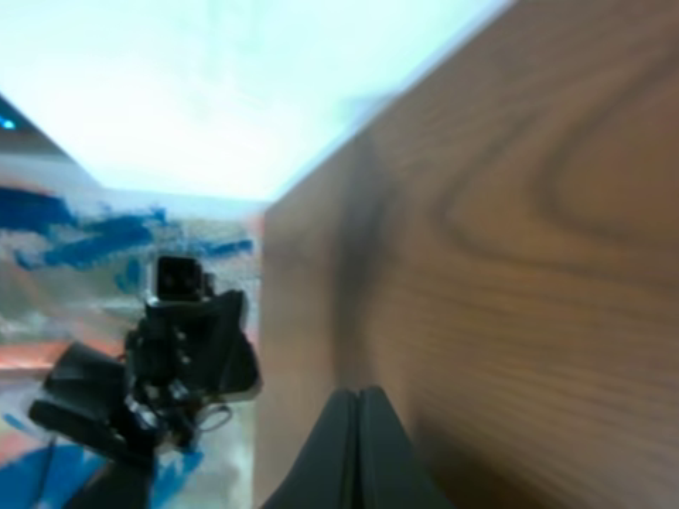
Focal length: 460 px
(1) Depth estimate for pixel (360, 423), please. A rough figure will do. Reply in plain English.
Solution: From where the picture was taken, pixel (360, 423) is about 78 millimetres away.
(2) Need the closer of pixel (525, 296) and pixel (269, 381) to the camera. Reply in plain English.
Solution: The nearer to the camera, of pixel (525, 296) and pixel (269, 381), is pixel (525, 296).
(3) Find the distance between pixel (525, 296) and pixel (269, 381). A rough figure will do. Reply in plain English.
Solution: Taking depth into account, pixel (525, 296) and pixel (269, 381) are 670 millimetres apart.
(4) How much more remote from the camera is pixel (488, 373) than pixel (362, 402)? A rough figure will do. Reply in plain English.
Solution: Measured from the camera, pixel (488, 373) sits behind pixel (362, 402) by 149 millimetres.
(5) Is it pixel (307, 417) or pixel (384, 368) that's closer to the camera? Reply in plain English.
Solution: The nearer to the camera, of pixel (307, 417) and pixel (384, 368), is pixel (384, 368).
